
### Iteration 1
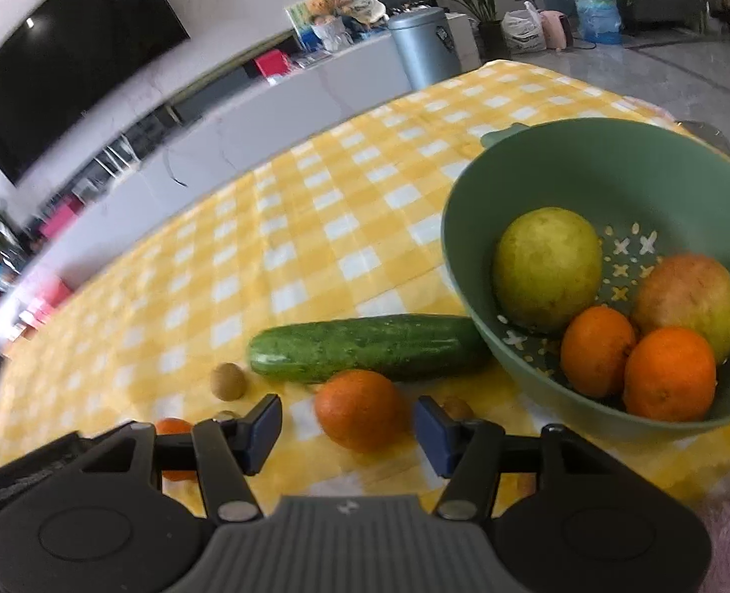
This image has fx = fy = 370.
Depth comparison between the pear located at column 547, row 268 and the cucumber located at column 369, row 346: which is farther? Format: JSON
{"result": "cucumber"}
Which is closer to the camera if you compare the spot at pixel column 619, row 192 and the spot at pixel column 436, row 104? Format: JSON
{"result": "spot at pixel column 619, row 192"}
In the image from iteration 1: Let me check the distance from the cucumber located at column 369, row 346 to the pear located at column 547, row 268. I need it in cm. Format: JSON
{"result_cm": 9.9}
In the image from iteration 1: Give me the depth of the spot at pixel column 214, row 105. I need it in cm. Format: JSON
{"result_cm": 157.5}

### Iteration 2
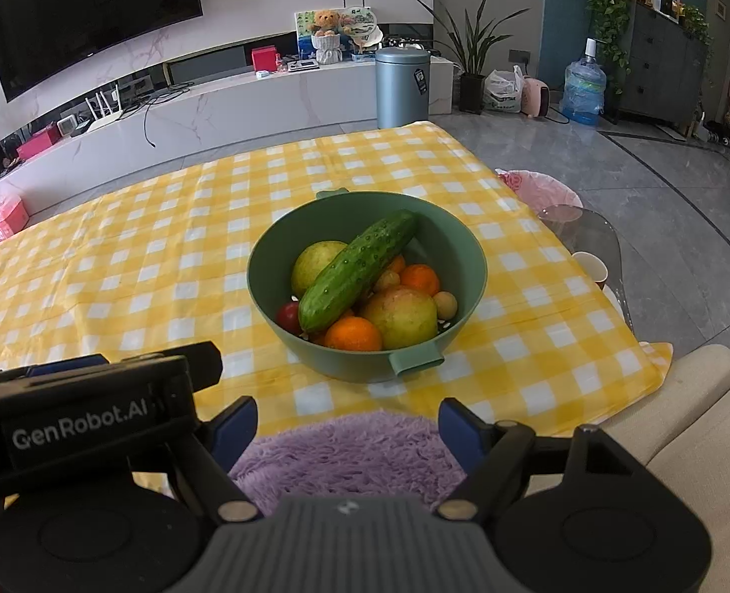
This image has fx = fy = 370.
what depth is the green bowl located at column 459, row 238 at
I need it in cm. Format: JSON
{"result_cm": 35.4}
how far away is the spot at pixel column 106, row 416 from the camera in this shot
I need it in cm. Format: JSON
{"result_cm": 6.6}
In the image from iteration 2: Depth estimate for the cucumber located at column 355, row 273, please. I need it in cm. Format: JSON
{"result_cm": 28.6}
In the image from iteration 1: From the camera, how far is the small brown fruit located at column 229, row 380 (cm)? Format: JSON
{"result_cm": 24.1}
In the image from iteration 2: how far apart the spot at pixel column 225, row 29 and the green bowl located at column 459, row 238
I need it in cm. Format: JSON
{"result_cm": 185.4}
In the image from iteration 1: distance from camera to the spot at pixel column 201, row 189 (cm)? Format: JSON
{"result_cm": 155.7}
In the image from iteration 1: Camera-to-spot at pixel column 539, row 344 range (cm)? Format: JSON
{"result_cm": 19.6}
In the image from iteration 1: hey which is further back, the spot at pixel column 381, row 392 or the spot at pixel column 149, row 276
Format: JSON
{"result": "spot at pixel column 149, row 276"}
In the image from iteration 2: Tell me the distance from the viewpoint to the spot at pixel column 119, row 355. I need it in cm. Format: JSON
{"result_cm": 33.8}
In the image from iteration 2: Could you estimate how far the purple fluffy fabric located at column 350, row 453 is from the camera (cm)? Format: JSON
{"result_cm": 18.0}
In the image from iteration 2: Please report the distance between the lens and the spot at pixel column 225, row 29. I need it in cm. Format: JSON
{"result_cm": 143.2}
